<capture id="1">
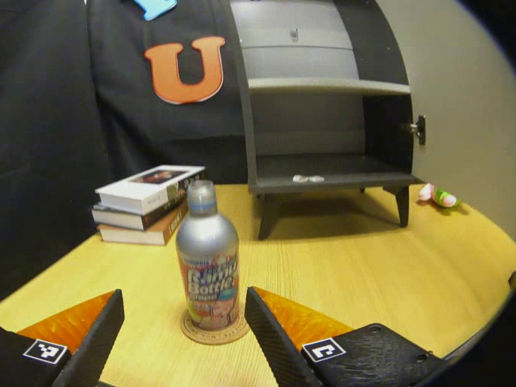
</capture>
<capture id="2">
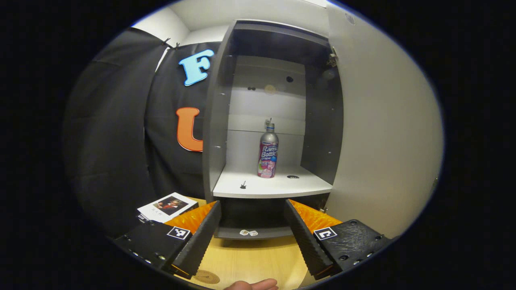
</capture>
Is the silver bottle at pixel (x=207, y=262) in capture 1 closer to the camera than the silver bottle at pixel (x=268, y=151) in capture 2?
Yes

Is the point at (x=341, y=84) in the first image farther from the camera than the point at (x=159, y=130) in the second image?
No

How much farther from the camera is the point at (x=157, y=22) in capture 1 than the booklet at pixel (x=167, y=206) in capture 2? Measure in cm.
28.7 centimeters

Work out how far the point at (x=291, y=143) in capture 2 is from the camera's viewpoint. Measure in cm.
~56.7 centimeters

